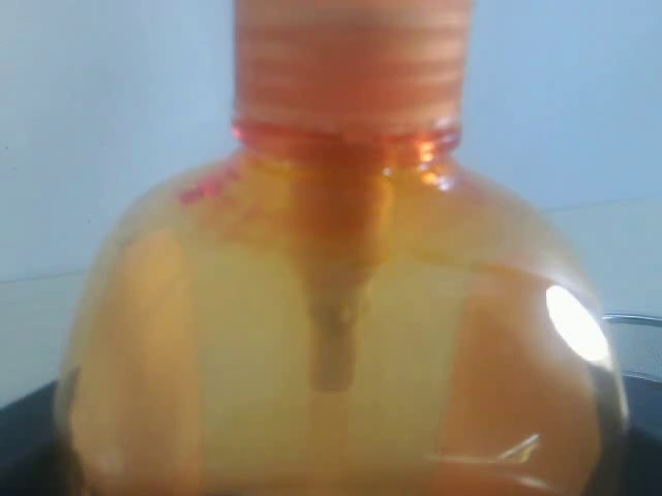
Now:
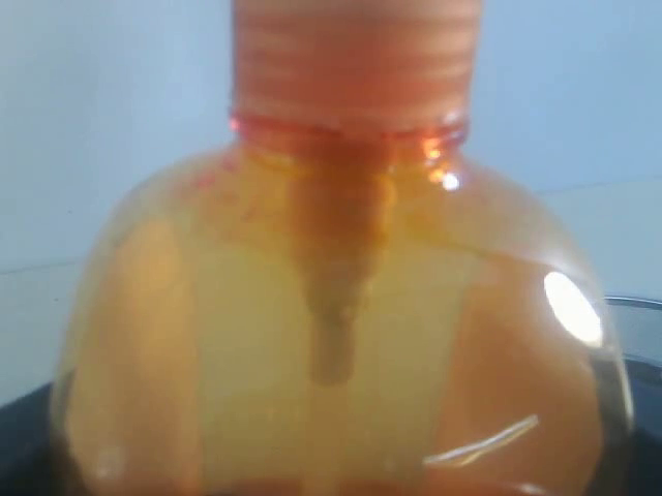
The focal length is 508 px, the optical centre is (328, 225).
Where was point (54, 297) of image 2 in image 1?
[66, 310]
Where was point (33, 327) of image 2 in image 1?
[45, 339]
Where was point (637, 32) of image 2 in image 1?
[646, 56]
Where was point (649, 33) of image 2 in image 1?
[658, 57]
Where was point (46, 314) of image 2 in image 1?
[58, 327]
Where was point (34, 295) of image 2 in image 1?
[47, 307]
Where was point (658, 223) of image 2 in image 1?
out of view
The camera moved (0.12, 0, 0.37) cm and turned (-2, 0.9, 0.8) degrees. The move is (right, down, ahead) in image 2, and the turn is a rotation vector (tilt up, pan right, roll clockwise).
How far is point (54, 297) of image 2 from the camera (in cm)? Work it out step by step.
In image 1: (66, 310)
Lens distortion: small
Without the rotation = (66, 310) rotated by (2, -0.9, -0.8) degrees = (58, 296)
Shift in x = 58 − 54 = 4 px, too small to triangulate
Depth ≈ 37.2 cm
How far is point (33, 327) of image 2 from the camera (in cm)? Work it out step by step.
In image 1: (45, 339)
Lens distortion: small
Without the rotation = (45, 339) rotated by (2, -0.9, -0.8) degrees = (38, 325)
Shift in x = 38 − 33 = 5 px, too small to triangulate
Depth ≈ 34.2 cm
